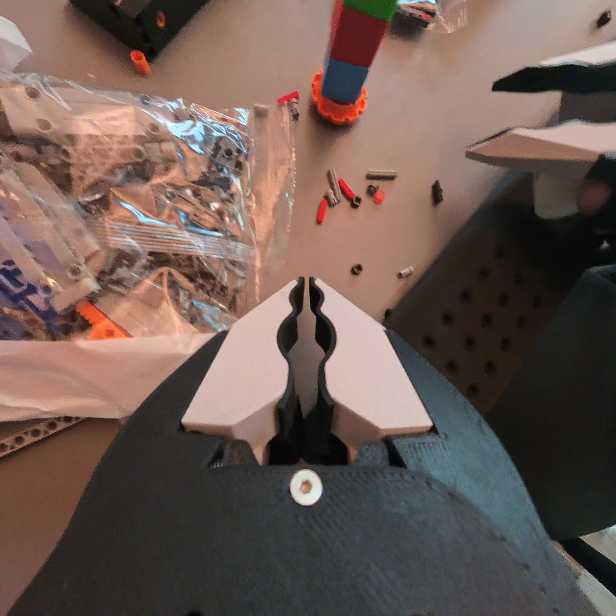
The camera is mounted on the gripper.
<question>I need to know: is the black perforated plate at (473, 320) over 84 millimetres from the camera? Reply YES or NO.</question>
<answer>YES.</answer>
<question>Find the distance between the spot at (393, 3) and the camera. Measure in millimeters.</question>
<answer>120 millimetres.</answer>
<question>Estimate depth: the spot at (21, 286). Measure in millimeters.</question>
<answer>127 millimetres.</answer>
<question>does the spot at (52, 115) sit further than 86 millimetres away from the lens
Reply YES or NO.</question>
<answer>YES.</answer>
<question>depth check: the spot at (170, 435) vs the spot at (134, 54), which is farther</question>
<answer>The spot at (134, 54).</answer>
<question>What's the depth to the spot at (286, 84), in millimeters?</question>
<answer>183 millimetres.</answer>
